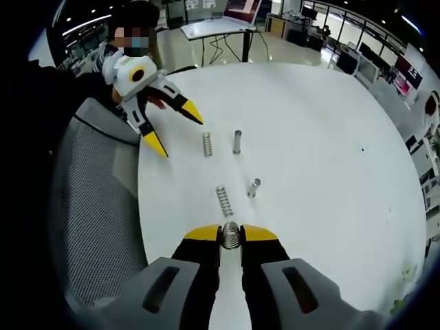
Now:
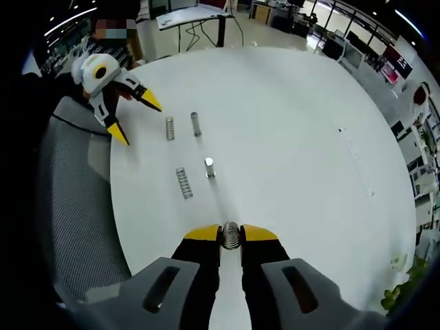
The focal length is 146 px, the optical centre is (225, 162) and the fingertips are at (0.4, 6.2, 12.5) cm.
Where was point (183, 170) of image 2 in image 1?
[224, 189]
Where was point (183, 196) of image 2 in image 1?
[223, 214]
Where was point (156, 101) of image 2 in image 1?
[197, 113]
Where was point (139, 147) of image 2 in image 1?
[173, 160]
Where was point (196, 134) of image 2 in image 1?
[235, 152]
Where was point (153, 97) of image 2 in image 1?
[194, 109]
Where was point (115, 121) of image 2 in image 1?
[152, 129]
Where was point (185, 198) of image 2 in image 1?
[225, 216]
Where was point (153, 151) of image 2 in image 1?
[188, 166]
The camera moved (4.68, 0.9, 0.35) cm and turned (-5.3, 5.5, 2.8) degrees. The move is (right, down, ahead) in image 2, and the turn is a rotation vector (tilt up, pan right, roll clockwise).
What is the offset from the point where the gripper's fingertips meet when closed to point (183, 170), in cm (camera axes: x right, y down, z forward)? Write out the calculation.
In image 1: (224, 189)
Lens distortion: small
Without the rotation = (224, 189) rotated by (5.3, -5.5, -2.8) degrees = (211, 176)
Shift in x = 211 − 183 = 28 px
Pixels from centre = 211 − 225 = -14 px
Depth = (focal length × move right − pixels from centre × move ahead) ÷ shift = (146 × 4.68 − (-14) × 0.35) ÷ 28 = (683.28 − (-4.9)) ÷ 28 = 688.18 ÷ 28 = 24.6 cm
Right of the camera = (x − centre x) × depth ÷ focal length = (183 − 225) × 24.6 ÷ 146 = -7.1 cm
Down from the camera = (y − centre y) × depth ÷ focal length = (170 − 162) × 24.6 ÷ 146 = 1.3 cm
Offset = (right, down, depth) − fingertips = (-7.1, 1.3, 24.6) − (0.4, 6.2, 12.5) = (-7.5, -4.9, 12.1) cm
Between the fingers? no
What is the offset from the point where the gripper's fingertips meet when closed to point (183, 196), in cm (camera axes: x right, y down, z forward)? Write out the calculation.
In image 1: (223, 214)
Lens distortion: too large to triangulate
Estimated depth ≈ 23.3 cm
Right of the camera ≈ -7.1 cm
Down from the camera ≈ 5.6 cm
Offset = (right, down, depth) − fingertips = (-7.1, 5.6, 23.3) − (0.4, 6.2, 12.5) = (-7.5, -0.6, 10.8) cm
Between the fingers? no
